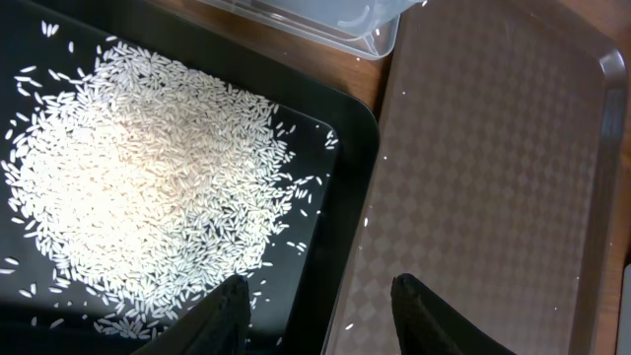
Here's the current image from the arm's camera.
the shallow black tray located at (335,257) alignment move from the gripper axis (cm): 1.2 to the right, then 6.8 down
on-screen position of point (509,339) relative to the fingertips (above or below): below
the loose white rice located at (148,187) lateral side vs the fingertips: left
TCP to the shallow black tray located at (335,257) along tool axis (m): 0.096
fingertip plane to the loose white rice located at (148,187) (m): 0.099
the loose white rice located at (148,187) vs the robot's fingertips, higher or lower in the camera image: higher
